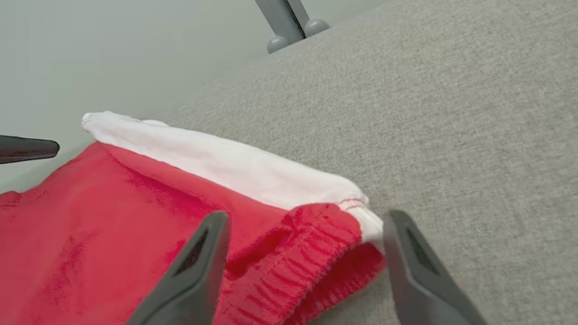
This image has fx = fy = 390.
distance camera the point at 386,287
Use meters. ~0.126 m
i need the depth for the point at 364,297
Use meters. ~0.128 m
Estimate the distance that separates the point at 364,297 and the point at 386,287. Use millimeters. ~8 mm
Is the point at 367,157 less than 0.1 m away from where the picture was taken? nope
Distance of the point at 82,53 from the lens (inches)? ~28.0 in
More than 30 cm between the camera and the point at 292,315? nope
